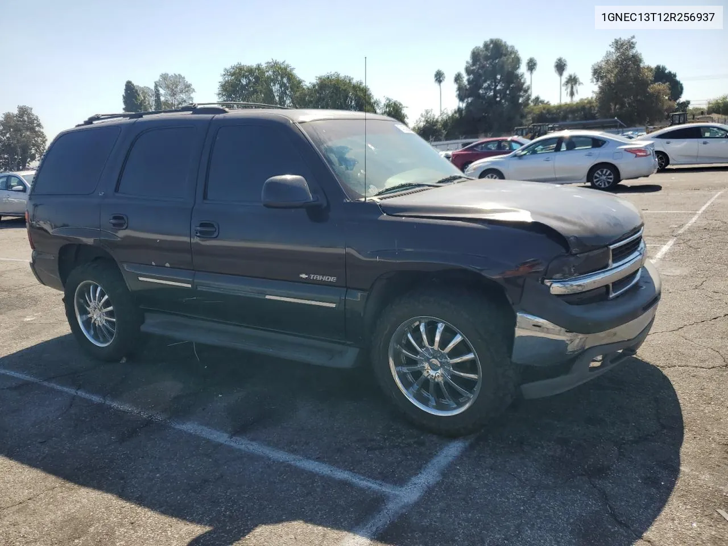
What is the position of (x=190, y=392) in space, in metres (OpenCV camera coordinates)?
(-1.32, 0.91, 4.48)

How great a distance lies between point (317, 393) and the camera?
4316 millimetres

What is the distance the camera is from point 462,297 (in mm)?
3377

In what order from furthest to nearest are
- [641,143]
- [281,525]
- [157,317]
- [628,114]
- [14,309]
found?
[628,114] → [641,143] → [14,309] → [157,317] → [281,525]

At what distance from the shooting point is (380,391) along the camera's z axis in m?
4.30

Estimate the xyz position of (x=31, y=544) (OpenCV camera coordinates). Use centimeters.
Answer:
(-160, 131, 284)

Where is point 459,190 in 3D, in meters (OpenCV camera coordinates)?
(0.65, -0.56, 4.02)

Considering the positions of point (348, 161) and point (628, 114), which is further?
point (628, 114)

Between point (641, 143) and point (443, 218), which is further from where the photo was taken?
point (641, 143)

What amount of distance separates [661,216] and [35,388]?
997 cm

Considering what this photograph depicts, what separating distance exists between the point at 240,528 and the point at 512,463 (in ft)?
4.86

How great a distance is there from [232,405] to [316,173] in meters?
1.74

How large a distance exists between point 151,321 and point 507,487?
126 inches

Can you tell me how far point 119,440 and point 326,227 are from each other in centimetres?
191

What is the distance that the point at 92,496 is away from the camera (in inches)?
126

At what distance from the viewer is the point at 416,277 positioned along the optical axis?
3.61 m

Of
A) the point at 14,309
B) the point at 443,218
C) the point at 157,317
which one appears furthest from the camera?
the point at 14,309

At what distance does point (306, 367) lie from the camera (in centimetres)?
485

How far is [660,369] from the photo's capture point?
14.0ft

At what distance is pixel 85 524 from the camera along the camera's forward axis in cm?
297

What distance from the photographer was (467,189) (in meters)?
4.08

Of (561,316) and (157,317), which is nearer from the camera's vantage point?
(561,316)

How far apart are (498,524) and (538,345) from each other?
0.94 meters
